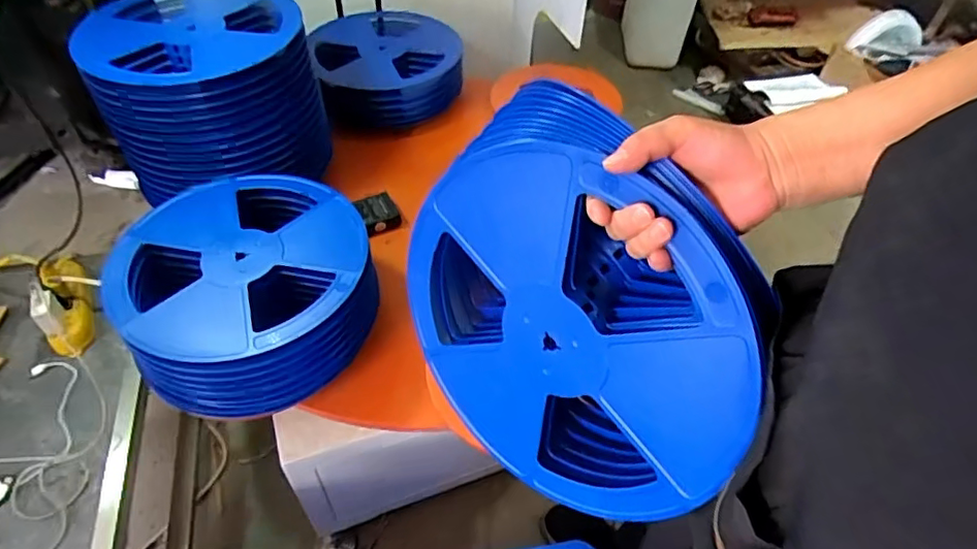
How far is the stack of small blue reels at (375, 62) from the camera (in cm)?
129.0
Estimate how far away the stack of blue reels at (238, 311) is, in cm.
82.1
